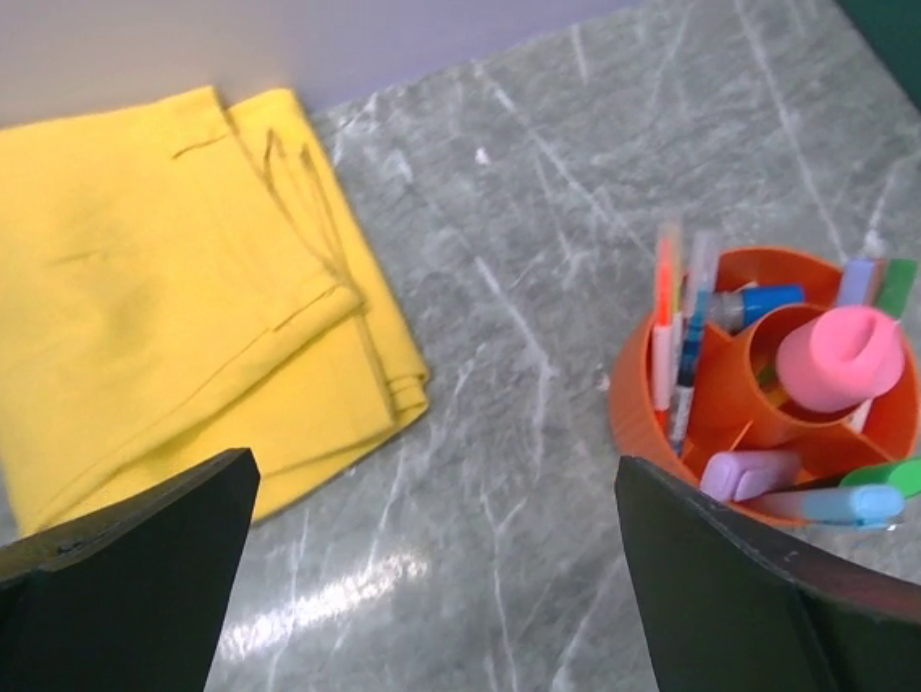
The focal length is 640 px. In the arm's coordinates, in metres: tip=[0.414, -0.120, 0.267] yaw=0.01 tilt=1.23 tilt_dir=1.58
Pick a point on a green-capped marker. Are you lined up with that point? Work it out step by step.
Green-capped marker: at (908, 476)
Going straight down, the gripper lands at: (445, 562)
Gap right in the picture ≈ 0.204 m
Gap up in the picture ≈ 0.028 m
Picture right, in the arm's axes = (cos(yaw), sin(yaw)) = (cos(0.01), sin(0.01)) = (1.000, 0.010)
Picture up, in the arm's axes = (-sin(yaw), cos(yaw)) = (-0.010, 1.000)
Move = gap right * picture right + gap up * picture up = 0.204 * (1.000, 0.010) + 0.028 * (-0.010, 1.000) = (0.204, 0.030) m
New position = tip + move = (0.414, -0.120) + (0.204, 0.030) = (0.618, -0.090) m
Distance to move = sqrt(0.204^2 + 0.030^2) = 0.206 m
Lined up (within 0.02 m)? 0.206 >= 0.02, so no
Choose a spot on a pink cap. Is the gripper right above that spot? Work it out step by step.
Pink cap: at (844, 356)
Going straight down, the gripper lands at: (445, 562)
Gap right in the picture ≈ 0.168 m
Gap up in the picture ≈ 0.072 m
Picture right, in the arm's axes = (cos(yaw), sin(yaw)) = (cos(0.01), sin(0.01)) = (1.000, 0.010)
Picture up, in the arm's axes = (-sin(yaw), cos(yaw)) = (-0.010, 1.000)
Move = gap right * picture right + gap up * picture up = 0.168 * (1.000, 0.010) + 0.072 * (-0.010, 1.000) = (0.167, 0.074) m
New position = tip + move = (0.414, -0.120) + (0.167, 0.074) = (0.581, -0.046) m
Distance to move = sqrt(0.167^2 + 0.074^2) = 0.183 m
Lined up (within 0.02 m)? 0.183 >= 0.02, so no
